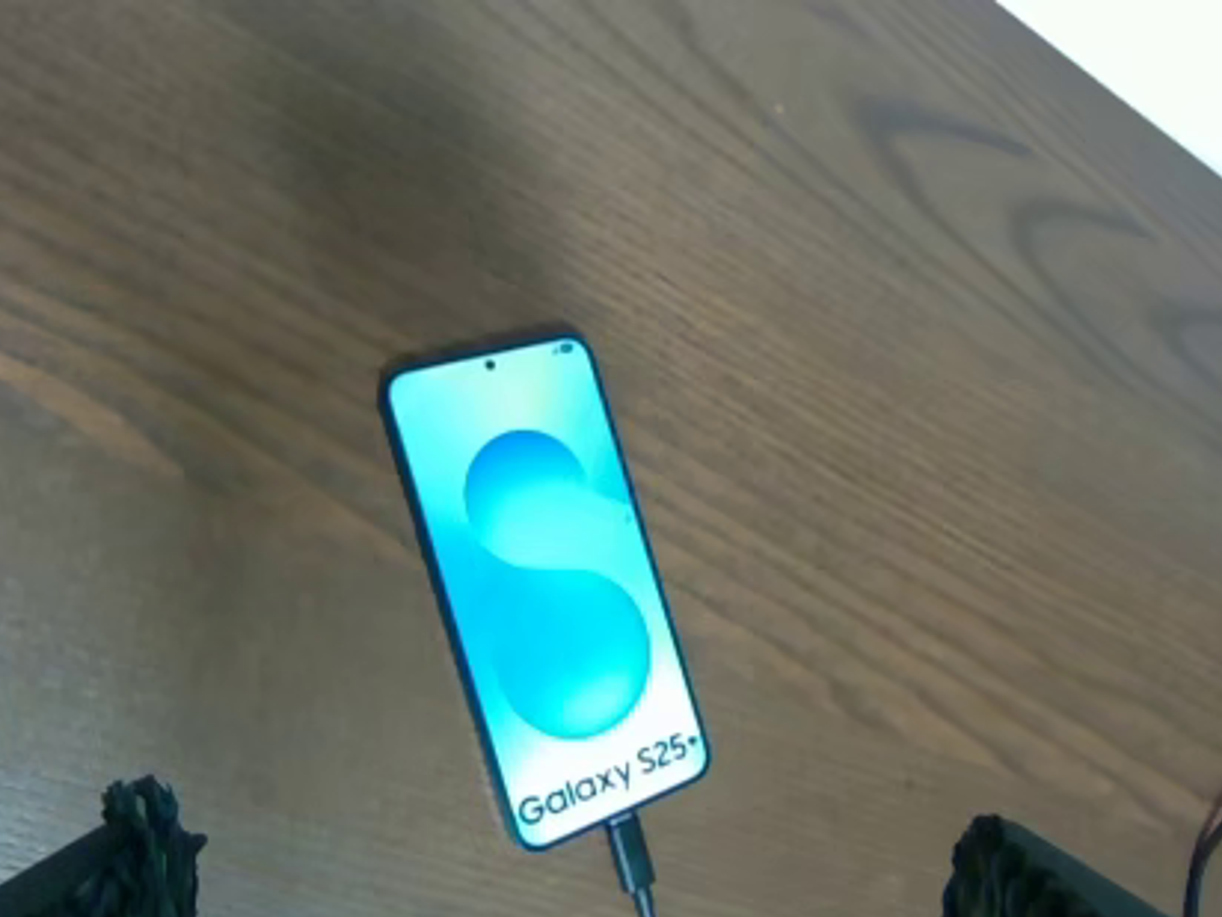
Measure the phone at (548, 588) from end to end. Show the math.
Physical size ≈ 15.8 cm
Endpoints: (476, 346), (616, 816)
Size in pixels = √((616 − 476)² + (816 − 346)²) = 490 px
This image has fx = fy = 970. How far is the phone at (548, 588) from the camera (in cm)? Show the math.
Depth = focal length × physical size ÷ size in pixels = 970 × 15.8 ÷ 490 = 31.3 cm
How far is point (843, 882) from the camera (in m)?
0.358
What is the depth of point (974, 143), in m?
0.436
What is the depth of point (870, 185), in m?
0.406
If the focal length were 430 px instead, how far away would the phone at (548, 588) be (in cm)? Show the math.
Depth = focal length × physical size ÷ size in pixels = 430 × 15.8 ÷ 490 = 13.9 cm
